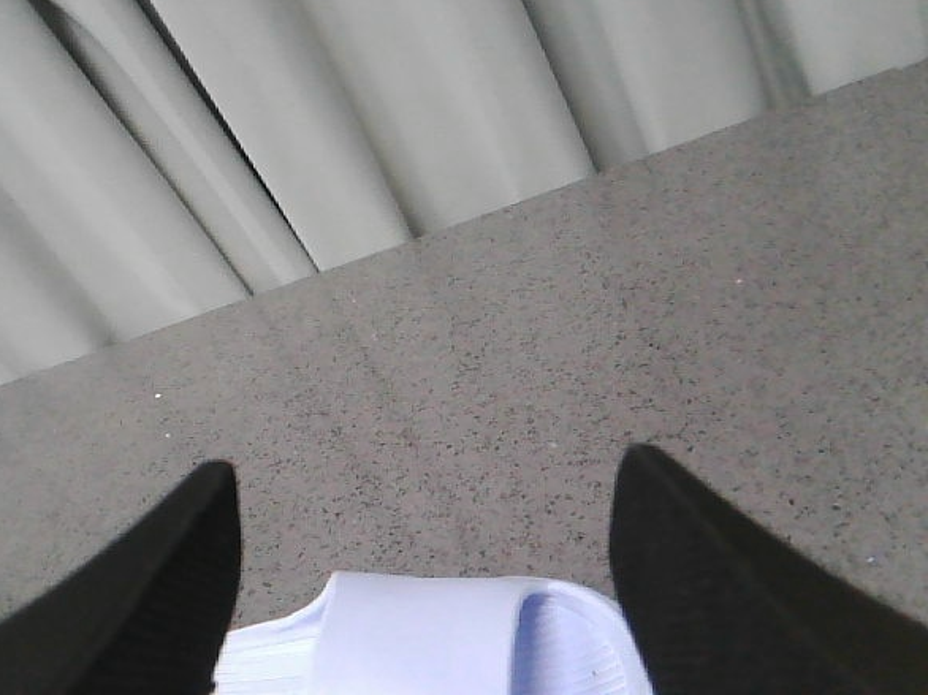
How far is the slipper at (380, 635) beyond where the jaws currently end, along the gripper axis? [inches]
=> 5.2 in.
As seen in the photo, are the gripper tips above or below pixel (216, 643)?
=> Above.
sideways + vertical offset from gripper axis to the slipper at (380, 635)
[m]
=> Left: 0.016 m, down: 0.151 m.
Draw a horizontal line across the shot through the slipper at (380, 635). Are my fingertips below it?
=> No.
